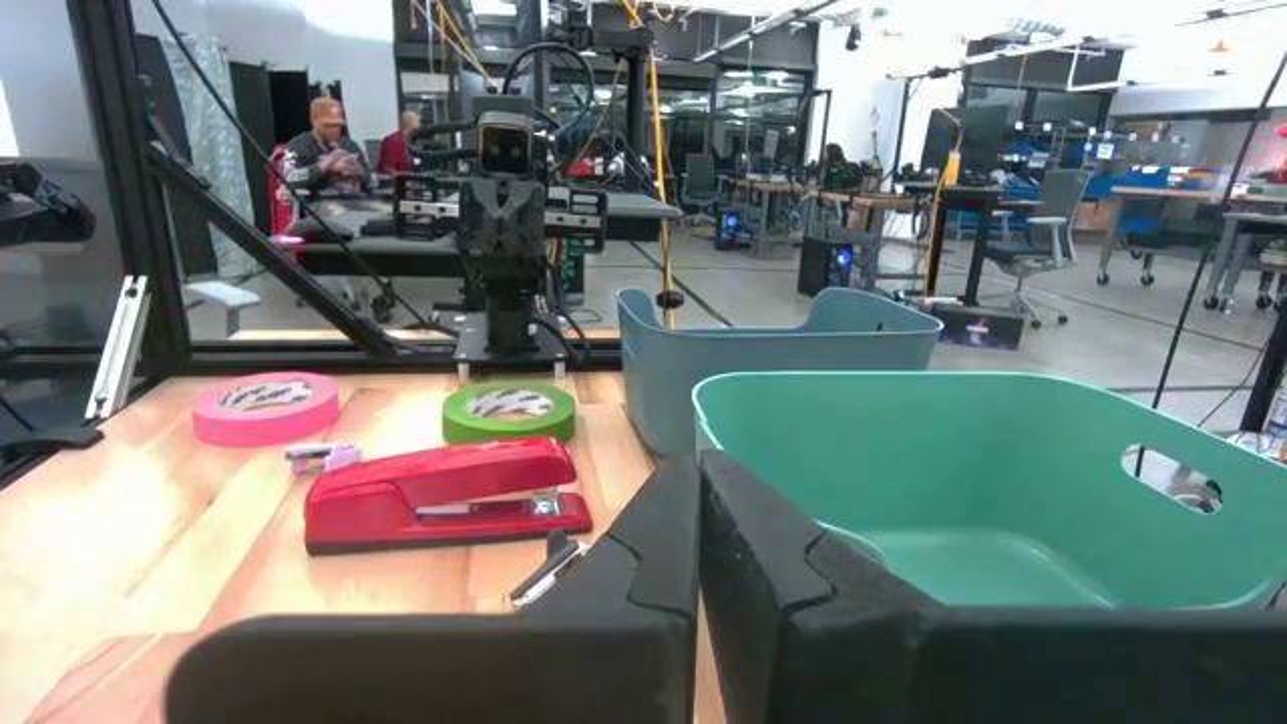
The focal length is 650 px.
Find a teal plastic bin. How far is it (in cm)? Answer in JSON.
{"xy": [954, 463], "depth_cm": 44.9}
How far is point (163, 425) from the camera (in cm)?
57.5
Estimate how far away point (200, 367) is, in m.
0.695
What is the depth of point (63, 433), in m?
0.530
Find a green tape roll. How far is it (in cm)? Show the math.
Location: (475, 421)
Endpoints: (443, 413), (573, 411)
Size in pixels = √((573 − 443)² + (413 − 411)²) = 130 px
Actual size ≈ 11.4 cm
Depth = focal length × actual size / size in pixels = 650 × 11.4 / 130 = 57.0 cm
